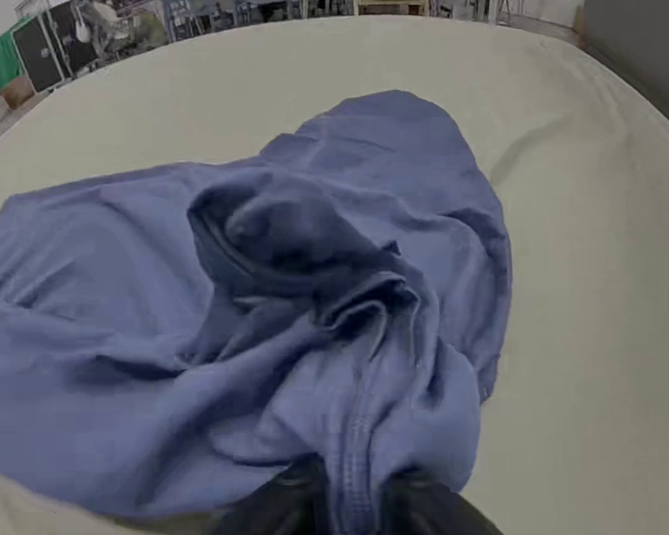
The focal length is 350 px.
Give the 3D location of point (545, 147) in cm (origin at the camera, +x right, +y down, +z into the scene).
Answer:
(23.4, -14.3, 34.0)

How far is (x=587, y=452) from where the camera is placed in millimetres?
143

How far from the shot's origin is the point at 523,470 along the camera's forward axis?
14.5cm

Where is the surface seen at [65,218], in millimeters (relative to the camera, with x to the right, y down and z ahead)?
(-231, -50, 246)

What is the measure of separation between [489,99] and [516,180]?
20.2 cm

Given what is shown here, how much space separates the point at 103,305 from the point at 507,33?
110.6 centimetres

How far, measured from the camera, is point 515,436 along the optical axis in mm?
158

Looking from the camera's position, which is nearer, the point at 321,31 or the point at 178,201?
the point at 178,201

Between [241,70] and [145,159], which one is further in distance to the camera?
[241,70]

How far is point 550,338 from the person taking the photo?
19.3cm

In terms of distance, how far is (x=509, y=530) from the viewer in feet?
0.412

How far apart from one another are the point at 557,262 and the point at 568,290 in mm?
27

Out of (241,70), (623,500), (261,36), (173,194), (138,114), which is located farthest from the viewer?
(261,36)

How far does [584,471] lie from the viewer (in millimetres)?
137

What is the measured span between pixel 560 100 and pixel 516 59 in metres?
0.218

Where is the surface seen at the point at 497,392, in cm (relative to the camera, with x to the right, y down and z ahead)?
(9.2, 6.9, 17.5)

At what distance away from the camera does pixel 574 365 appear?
0.587ft

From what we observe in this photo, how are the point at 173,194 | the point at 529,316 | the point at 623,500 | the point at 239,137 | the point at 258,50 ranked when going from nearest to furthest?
1. the point at 623,500
2. the point at 529,316
3. the point at 173,194
4. the point at 239,137
5. the point at 258,50

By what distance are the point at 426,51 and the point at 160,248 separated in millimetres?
642

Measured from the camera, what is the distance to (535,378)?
178 millimetres

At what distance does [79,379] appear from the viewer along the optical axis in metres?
0.147

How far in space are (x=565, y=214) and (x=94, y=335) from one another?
36.2 cm

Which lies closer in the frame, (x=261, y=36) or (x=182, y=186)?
(x=182, y=186)
